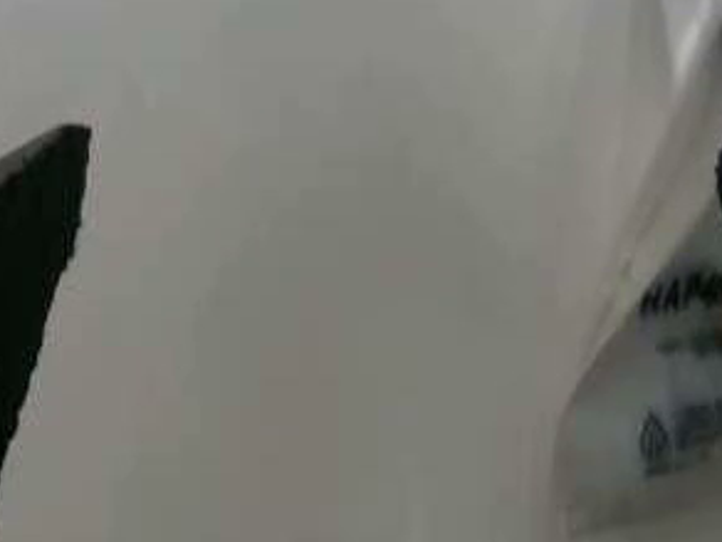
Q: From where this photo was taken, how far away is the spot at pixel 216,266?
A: 48.3 centimetres.
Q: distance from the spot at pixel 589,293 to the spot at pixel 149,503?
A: 30.1 centimetres.
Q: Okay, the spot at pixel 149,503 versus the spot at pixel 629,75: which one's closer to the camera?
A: The spot at pixel 629,75.
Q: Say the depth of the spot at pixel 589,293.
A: 49.9 centimetres.
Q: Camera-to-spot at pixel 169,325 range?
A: 49.5 centimetres.
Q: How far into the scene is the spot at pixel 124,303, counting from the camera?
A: 48.8 centimetres.
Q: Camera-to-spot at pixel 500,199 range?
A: 47.6 centimetres.
